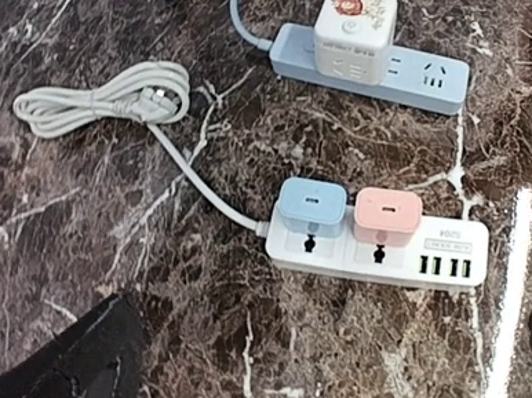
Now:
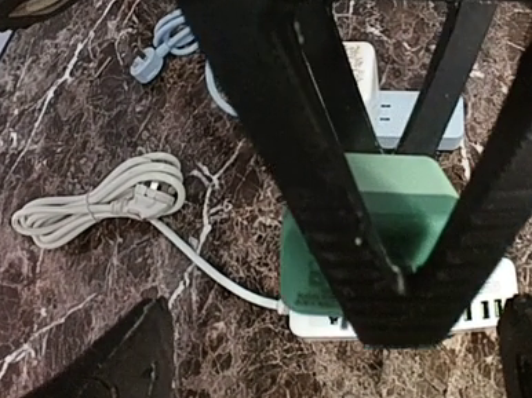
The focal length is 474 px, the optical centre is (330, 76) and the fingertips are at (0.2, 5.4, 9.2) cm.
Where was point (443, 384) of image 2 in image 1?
[398, 334]
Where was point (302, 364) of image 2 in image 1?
[268, 288]
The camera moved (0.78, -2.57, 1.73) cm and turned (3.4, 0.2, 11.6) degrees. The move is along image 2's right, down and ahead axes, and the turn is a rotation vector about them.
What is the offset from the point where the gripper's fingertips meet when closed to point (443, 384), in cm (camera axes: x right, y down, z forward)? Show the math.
Same point in image 1: (398, 334)
Lens distortion: too large to triangulate
Estimated depth ≈ 27.8 cm
Right of the camera ≈ 7.9 cm
Down from the camera ≈ 21.8 cm
Offset = (right, down, depth) - fingertips = (7.9, 21.8, 27.8) - (0.2, 5.4, 9.2) = (7.7, 16.4, 18.6) cm
Would closing now pinch that exact spot? no
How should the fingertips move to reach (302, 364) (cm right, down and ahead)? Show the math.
Same point in image 1: (268, 288)
Lens distortion: too large to triangulate
Estimated depth ≈ 30.0 cm
Right of the camera ≈ -2.0 cm
Down from the camera ≈ 21.0 cm
Offset = (right, down, depth) - fingertips = (-2.0, 21.0, 30.0) - (0.2, 5.4, 9.2) = (-2.2, 15.6, 20.8) cm
Would closing now pinch that exact spot? no
